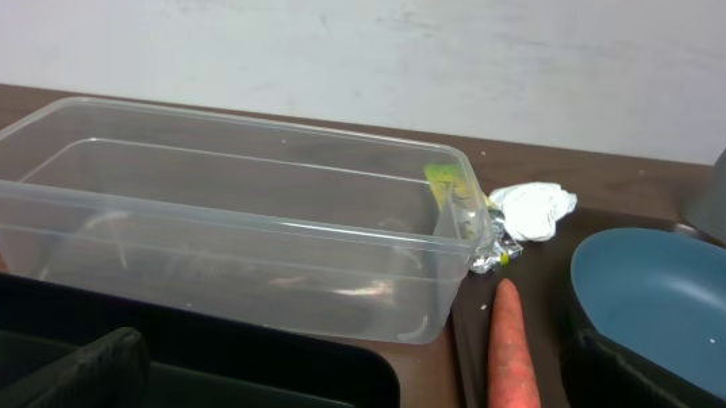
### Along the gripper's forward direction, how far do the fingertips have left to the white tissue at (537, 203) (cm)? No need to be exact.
32 cm

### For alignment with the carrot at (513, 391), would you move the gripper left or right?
right

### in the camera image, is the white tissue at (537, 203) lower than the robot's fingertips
no

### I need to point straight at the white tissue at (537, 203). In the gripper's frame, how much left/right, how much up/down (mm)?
178 mm to the right, 126 mm down

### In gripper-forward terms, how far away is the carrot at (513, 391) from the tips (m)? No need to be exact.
0.10 m

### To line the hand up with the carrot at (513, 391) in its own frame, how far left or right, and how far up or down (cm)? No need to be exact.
9 cm to the right, 14 cm down

